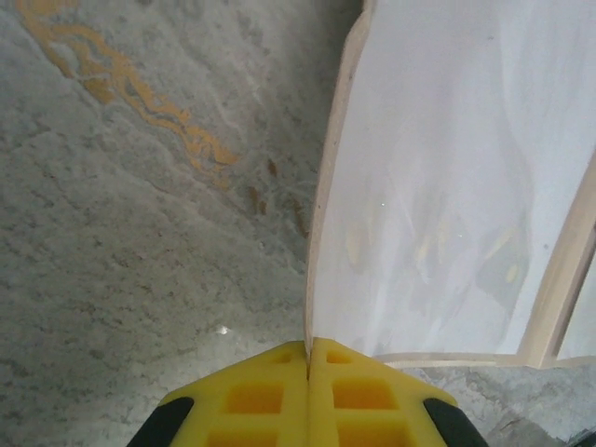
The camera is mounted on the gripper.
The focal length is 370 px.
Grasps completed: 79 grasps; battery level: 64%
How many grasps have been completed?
79 grasps have been completed.
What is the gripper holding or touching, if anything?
The tips of the gripper are at the thin tan edge of a flat white panel, and seem to be pinching or touching it.
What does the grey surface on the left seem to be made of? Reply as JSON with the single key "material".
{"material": "stone or stone-look tile"}
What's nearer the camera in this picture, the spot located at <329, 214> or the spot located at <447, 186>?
the spot located at <329, 214>
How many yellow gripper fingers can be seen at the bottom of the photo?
Two fingers
